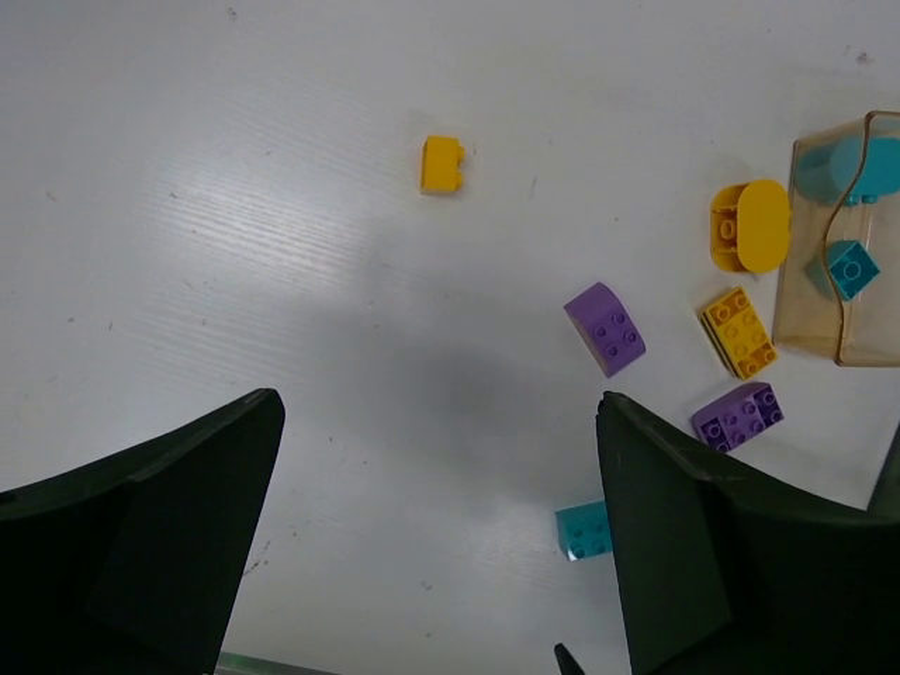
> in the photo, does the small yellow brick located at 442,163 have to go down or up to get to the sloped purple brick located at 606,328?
down
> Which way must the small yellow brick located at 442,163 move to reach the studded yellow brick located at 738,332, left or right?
right
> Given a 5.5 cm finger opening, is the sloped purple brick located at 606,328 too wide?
no
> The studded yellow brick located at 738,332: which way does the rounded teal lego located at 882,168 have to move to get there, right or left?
left
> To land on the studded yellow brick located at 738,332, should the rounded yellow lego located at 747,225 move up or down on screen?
down
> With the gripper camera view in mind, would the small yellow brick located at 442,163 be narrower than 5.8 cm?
yes
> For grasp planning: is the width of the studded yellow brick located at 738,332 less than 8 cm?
yes
